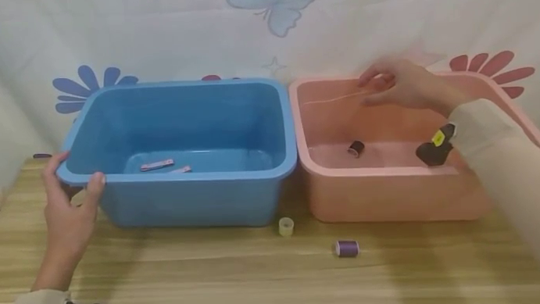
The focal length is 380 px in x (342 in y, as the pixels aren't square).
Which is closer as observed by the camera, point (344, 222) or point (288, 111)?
point (288, 111)

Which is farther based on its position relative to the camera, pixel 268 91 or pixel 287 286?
pixel 268 91

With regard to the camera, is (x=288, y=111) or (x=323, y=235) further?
(x=323, y=235)

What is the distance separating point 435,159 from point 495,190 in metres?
0.085

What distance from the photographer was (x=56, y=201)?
477 mm

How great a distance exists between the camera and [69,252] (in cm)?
46.7

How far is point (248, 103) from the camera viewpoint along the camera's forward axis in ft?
2.239

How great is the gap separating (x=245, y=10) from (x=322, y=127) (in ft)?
1.008

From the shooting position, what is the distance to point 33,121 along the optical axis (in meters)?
0.660

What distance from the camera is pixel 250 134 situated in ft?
2.397

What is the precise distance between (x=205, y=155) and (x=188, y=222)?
16.2 cm

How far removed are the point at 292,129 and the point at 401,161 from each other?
279mm

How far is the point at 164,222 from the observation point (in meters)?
0.626

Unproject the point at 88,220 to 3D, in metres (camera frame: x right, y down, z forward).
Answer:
(-0.230, 0.097, 0.476)

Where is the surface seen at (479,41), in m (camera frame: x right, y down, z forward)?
(0.320, -0.190, 0.618)

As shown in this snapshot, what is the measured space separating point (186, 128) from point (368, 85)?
33.8cm

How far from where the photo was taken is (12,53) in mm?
528

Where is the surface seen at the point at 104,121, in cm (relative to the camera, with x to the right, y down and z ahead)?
(-28.7, -5.7, 63.1)

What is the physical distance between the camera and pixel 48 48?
1.755 ft

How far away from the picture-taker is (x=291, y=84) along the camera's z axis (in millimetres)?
644

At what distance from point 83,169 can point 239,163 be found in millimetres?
283
